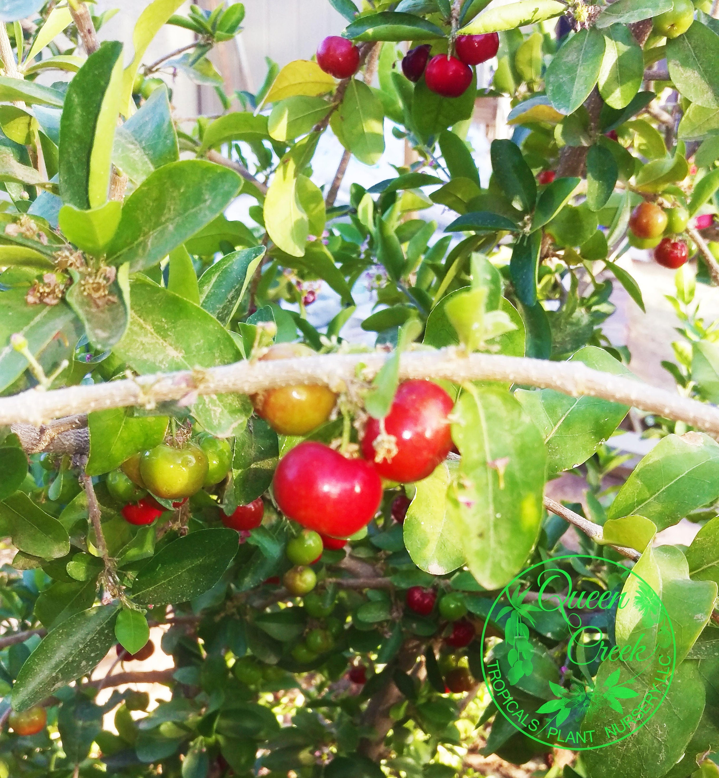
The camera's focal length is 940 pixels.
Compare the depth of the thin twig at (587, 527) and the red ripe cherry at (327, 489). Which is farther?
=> The thin twig
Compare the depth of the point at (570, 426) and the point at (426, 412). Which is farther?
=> The point at (570, 426)
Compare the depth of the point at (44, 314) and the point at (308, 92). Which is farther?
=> The point at (308, 92)
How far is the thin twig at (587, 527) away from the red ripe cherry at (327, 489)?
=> 3.7 in
